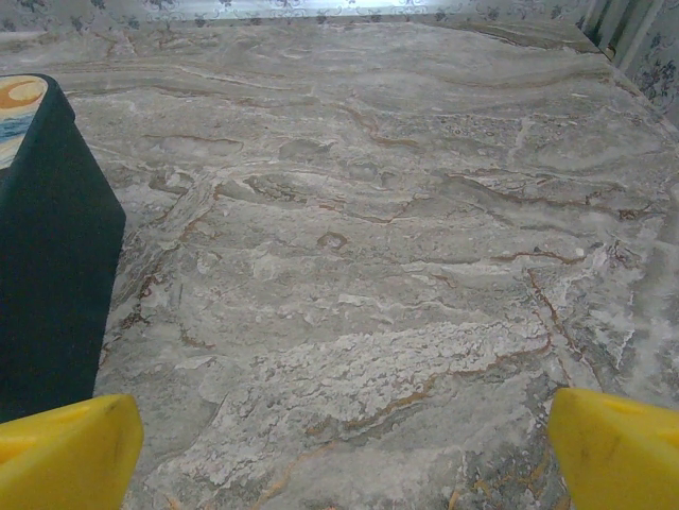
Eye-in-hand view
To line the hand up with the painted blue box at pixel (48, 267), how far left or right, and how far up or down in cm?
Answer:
Move the gripper 10 centimeters left and 1 centimeter up.
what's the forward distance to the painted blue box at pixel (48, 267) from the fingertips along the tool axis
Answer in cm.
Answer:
Still 6 centimeters.
